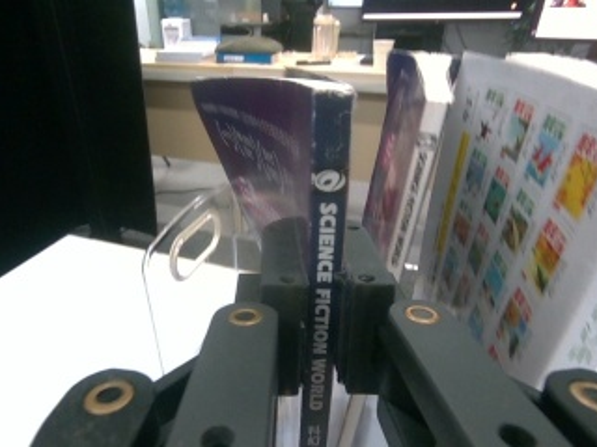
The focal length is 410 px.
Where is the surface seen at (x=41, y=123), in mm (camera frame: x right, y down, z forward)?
(-887, -346, 1345)

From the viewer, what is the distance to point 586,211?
152 millimetres

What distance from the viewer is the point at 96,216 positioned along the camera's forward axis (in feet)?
5.009

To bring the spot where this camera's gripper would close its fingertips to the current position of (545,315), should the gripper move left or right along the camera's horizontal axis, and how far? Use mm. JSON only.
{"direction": "right", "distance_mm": 97}

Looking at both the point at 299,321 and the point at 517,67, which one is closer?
the point at 299,321

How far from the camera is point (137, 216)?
1529mm

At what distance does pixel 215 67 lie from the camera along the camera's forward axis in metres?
1.577

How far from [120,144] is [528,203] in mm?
1433

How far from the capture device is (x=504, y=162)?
22.5 cm

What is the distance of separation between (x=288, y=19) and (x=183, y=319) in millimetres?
5164

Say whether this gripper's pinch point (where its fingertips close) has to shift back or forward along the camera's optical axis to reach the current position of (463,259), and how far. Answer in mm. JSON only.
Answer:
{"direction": "forward", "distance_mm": 160}

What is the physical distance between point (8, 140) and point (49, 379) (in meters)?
1.222

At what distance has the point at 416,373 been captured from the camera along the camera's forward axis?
0.204ft

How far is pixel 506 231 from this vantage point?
0.216m

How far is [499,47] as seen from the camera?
70.60 inches

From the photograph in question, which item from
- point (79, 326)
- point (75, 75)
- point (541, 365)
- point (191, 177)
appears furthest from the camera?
point (191, 177)

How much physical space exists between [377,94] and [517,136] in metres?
1.304

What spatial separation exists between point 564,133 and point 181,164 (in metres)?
2.638

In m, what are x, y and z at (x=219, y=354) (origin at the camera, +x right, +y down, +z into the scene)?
(-0.012, 0.020, 0.061)

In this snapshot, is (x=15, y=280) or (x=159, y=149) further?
(x=159, y=149)

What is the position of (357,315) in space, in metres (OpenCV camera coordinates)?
(0.011, 0.018, 0.080)

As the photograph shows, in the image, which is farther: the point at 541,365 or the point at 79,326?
the point at 79,326

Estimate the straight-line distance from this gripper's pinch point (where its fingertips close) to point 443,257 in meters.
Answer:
0.224

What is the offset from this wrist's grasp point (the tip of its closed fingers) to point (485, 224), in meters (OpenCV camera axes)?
(0.107, -0.006, 0.130)

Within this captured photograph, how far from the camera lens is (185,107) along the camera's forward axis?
5.552 ft

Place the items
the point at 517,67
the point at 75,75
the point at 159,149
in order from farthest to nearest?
the point at 159,149, the point at 75,75, the point at 517,67

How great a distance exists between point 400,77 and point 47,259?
488 millimetres
